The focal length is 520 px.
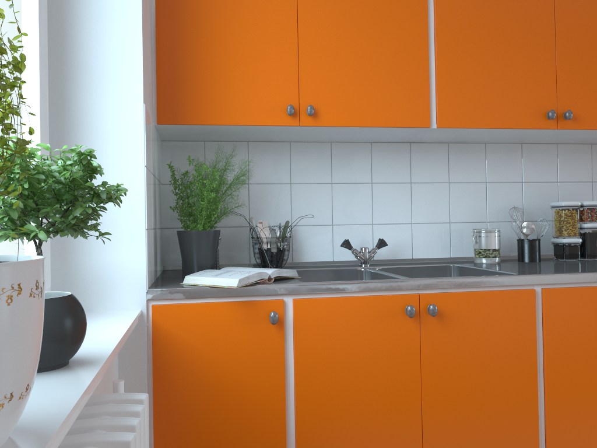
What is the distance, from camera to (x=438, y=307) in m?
1.67

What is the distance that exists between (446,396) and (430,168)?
109 centimetres

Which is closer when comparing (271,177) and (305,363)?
(305,363)

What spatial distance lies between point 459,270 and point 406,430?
0.77 meters

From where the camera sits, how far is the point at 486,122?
2045 mm

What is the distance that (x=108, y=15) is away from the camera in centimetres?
152

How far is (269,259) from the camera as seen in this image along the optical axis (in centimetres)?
213

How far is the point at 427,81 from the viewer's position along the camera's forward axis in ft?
6.58

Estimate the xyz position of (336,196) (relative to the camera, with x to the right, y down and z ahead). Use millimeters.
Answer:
(238, -96, 2312)

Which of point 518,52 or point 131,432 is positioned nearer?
point 131,432

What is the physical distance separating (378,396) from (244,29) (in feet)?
4.45

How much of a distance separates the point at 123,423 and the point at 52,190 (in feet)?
1.39

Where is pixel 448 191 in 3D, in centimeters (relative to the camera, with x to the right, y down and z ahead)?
(77, -12, 240)

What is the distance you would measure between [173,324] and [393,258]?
1171 millimetres

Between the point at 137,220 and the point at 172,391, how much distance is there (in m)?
0.51

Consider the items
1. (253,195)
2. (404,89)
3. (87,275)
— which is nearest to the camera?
(87,275)

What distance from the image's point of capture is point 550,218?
2480mm

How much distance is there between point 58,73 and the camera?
4.91 feet

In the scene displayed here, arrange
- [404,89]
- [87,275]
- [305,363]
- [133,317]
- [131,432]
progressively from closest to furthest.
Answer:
[131,432] < [133,317] < [87,275] < [305,363] < [404,89]

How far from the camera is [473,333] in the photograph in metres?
1.69

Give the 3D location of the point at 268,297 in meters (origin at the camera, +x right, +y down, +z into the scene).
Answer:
(-0.04, 0.24, 1.59)

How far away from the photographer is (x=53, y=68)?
1.49 metres
